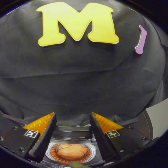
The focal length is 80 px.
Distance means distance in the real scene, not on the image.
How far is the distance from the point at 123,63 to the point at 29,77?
579 mm

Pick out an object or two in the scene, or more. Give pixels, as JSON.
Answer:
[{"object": "pale grey panel", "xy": [162, 115]}, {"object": "bundled orange cloth", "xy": [71, 151]}, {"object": "small top-loading washing machine", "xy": [72, 136]}]

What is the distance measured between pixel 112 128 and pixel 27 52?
44.5cm

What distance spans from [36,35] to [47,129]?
39.4cm

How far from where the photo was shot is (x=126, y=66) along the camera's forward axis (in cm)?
42.6

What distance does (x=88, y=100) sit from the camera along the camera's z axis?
568mm

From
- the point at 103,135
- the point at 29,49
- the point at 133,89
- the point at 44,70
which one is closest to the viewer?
the point at 103,135

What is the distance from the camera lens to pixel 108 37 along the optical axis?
0.926ft

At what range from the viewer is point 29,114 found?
1.968 ft

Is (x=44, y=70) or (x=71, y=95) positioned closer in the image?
(x=44, y=70)

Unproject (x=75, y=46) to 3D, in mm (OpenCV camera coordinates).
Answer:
(-31, -198, 300)

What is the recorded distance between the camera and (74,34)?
25.6 centimetres

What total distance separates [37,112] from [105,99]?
2.170 feet

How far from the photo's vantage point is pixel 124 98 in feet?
2.137

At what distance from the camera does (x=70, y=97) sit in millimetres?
516

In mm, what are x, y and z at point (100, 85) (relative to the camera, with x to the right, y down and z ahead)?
(105, 9, 486)

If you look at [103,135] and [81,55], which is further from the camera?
[81,55]

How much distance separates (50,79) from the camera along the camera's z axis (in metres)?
0.396
